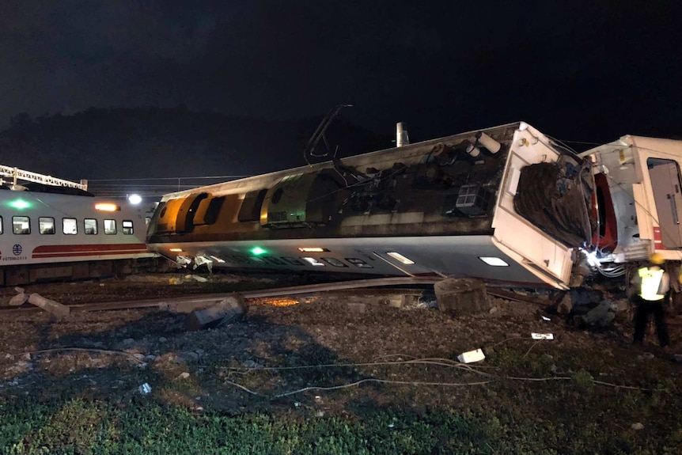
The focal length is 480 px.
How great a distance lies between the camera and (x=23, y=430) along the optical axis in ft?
13.4

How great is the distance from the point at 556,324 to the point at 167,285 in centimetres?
1178

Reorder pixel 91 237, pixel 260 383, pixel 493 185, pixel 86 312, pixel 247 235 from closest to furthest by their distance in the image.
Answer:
pixel 260 383, pixel 493 185, pixel 86 312, pixel 247 235, pixel 91 237

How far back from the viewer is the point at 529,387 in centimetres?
550

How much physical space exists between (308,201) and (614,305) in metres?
6.38

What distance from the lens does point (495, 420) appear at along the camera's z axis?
14.6ft

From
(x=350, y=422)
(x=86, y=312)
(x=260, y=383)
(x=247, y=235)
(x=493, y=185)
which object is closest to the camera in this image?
(x=350, y=422)

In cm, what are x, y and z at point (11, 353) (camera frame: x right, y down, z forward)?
(-463, 177, 676)

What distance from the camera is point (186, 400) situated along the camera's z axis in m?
5.00

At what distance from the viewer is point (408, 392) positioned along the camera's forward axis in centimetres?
530

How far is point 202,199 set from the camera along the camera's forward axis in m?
16.2

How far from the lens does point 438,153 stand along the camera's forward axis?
9.03 metres

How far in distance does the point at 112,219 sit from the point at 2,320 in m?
10.6

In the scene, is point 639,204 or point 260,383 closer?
point 260,383

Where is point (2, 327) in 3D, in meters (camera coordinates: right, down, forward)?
(-6.02, 1.78, 8.56)

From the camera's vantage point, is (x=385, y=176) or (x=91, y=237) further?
(x=91, y=237)

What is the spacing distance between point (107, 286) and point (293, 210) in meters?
8.42

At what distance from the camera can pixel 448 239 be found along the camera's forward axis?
822cm

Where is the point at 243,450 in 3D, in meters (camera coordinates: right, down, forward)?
(-0.78, 1.79, 3.86)

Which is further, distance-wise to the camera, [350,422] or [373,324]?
[373,324]

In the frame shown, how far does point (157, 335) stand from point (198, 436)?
4218 millimetres

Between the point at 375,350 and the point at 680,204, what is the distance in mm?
6876

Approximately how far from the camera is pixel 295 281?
1414 centimetres
